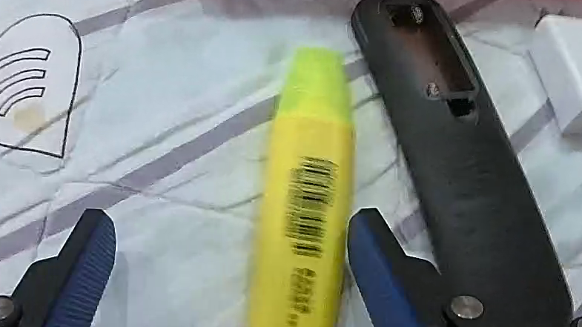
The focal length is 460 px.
Looking at the printed barcode at <310, 191> and the translucent green-yellow cap, what sits nearer the lens is the printed barcode.
To fit around the translucent green-yellow cap, the fingers should spread 2.1 cm.
